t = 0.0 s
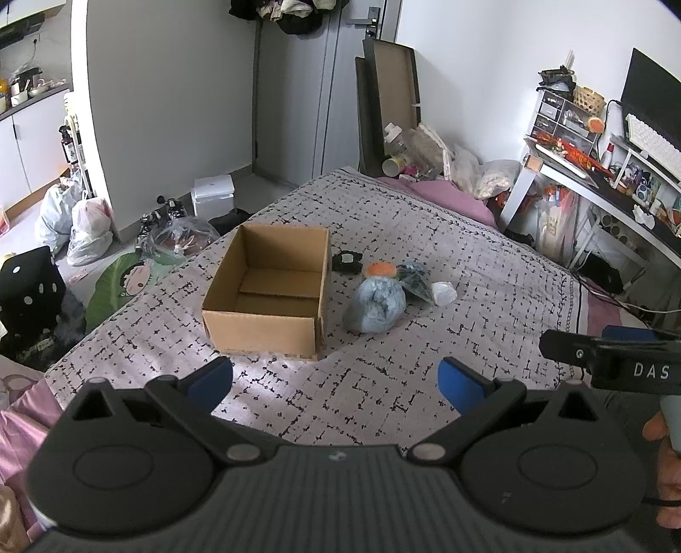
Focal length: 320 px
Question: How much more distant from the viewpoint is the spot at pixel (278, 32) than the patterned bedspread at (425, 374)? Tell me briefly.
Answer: Looks like 76.3cm.

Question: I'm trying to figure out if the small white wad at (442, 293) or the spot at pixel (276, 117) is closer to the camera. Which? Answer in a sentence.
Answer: It's the small white wad at (442, 293).

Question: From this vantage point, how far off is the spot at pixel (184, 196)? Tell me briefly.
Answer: Looks like 144.3cm.

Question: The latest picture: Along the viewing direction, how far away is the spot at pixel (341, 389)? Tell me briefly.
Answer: 40.5cm.

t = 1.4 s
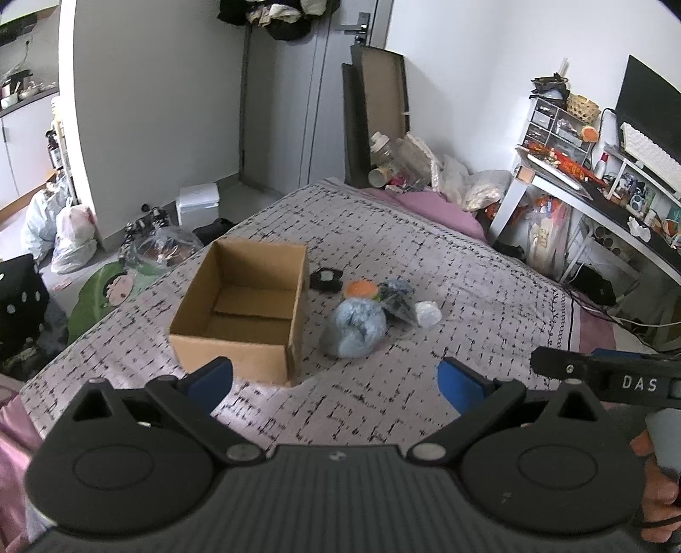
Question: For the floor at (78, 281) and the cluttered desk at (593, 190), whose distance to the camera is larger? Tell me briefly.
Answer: Looks like the floor.

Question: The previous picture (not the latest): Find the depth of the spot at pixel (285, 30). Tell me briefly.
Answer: 107.7cm, roughly.

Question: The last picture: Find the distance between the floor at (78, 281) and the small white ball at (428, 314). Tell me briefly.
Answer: 136.5cm or so.

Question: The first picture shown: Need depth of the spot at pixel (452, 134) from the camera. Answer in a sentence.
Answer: The camera is 109.5cm from the spot at pixel (452, 134).

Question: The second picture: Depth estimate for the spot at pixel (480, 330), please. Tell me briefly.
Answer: About 50.5cm.

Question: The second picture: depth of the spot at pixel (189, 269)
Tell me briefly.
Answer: Depth: 54.2cm.

